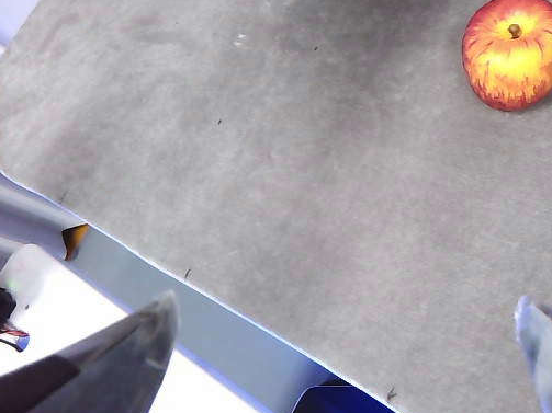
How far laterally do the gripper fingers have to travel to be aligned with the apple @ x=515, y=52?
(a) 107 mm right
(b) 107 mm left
a

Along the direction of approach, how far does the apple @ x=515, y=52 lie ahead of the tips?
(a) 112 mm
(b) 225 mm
b

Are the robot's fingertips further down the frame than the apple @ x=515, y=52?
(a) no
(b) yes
b

